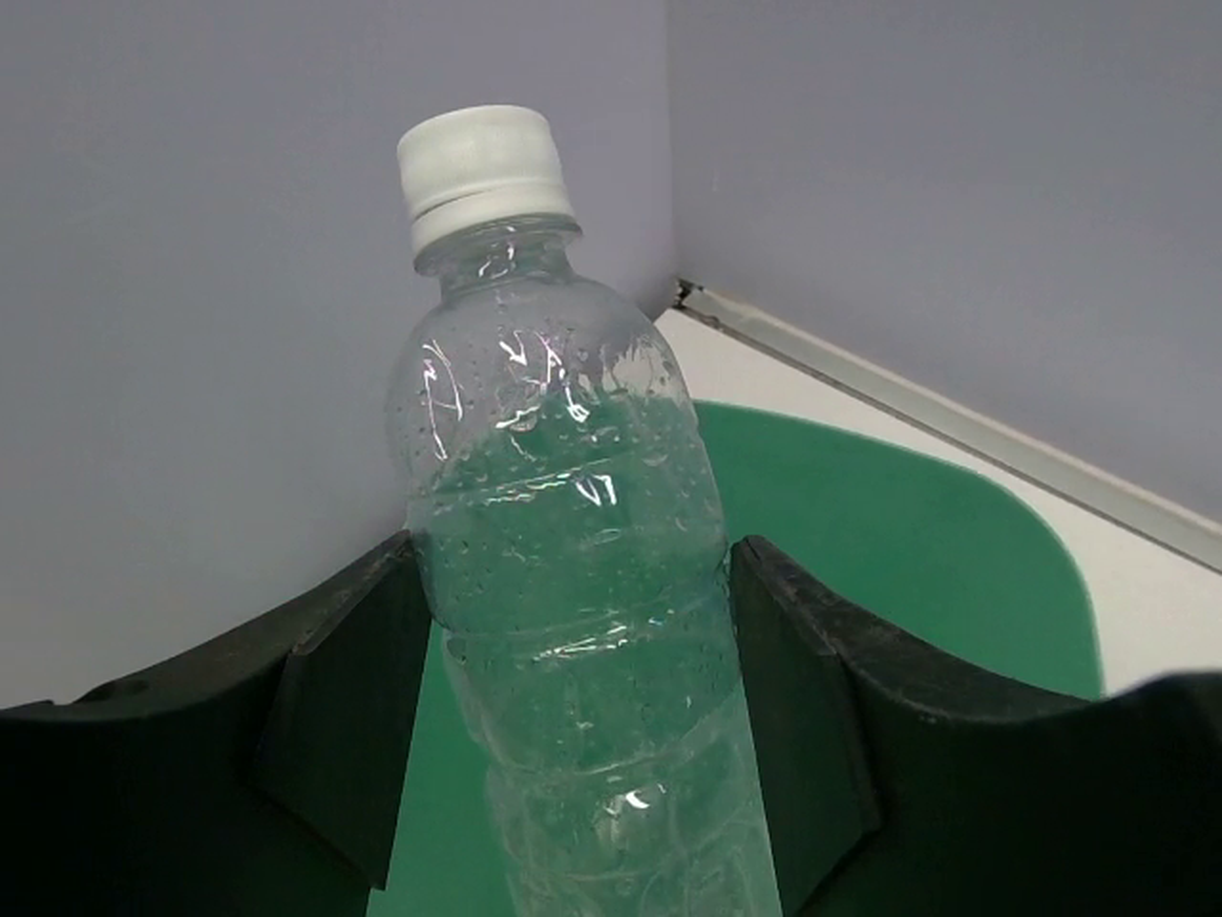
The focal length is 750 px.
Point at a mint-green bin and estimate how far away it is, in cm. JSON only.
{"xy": [919, 539], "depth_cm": 26.3}
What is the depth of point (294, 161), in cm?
34.3
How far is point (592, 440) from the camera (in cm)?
12.8
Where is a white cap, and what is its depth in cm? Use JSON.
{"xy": [472, 163], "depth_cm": 12.5}
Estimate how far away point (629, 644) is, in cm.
12.9
